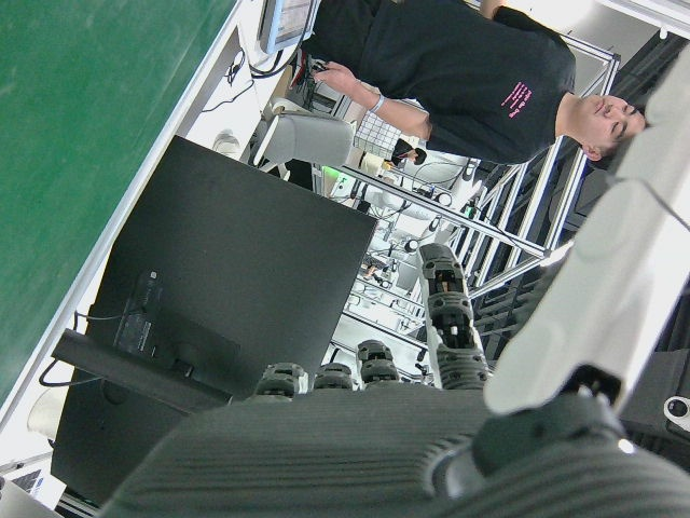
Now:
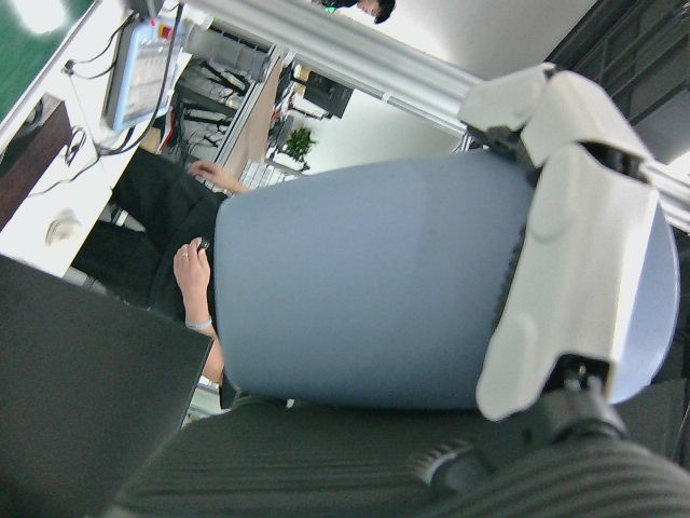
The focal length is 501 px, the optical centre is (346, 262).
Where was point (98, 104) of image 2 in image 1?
[255, 25]
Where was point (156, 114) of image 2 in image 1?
[303, 37]
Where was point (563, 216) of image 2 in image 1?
moved
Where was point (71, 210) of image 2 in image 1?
[231, 131]
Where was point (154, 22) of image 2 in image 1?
out of view
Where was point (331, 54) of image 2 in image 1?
out of view
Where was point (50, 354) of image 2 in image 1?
[238, 230]
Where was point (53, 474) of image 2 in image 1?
[241, 330]
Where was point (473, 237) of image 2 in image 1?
out of view
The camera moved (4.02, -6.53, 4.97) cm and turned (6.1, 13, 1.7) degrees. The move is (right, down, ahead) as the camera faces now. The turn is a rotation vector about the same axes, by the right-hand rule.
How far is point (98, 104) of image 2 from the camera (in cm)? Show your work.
Match in image 1: (255, 25)
Lens distortion: small
With the camera's turn undone = (255, 25) rotated by (-6.1, -13, -1.7) degrees = (131, 78)
Shift in x = 131 - 98 = 33 px
Pixels from centre = 131 - 346 = -215 px
Depth = (focal length × move right - pixels from centre × move ahead) / shift = (501 × 4.02 - (-215) × 4.97) / 33 = (2014.02 - (-1068.55)) / 33 = 3082.57 / 33 = 93.4 cm
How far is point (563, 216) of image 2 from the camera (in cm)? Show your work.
Match in image 1: it moved, so can't triangulate
Estimated depth ≈ 7.9 cm
